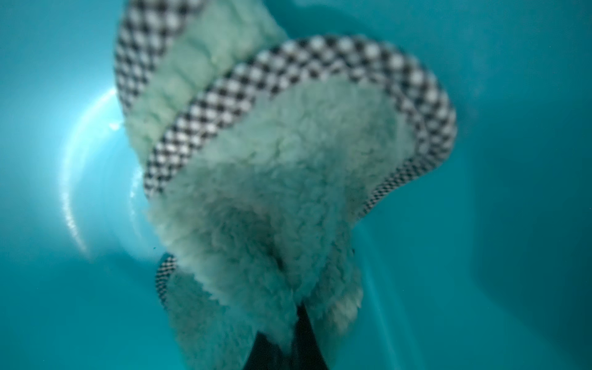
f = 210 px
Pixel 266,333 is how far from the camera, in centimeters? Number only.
6.8
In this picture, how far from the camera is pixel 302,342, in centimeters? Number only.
6.5
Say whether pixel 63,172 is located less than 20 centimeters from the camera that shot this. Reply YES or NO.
YES
